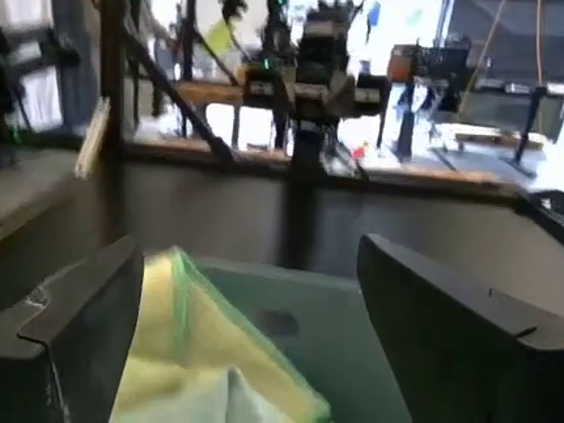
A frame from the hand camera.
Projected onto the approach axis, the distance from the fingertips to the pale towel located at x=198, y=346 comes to 7.2 cm.
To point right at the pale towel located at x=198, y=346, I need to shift 2.2 cm left and 9.0 cm down.
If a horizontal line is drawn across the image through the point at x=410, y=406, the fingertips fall above it.
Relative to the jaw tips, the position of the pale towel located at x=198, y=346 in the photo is lower.
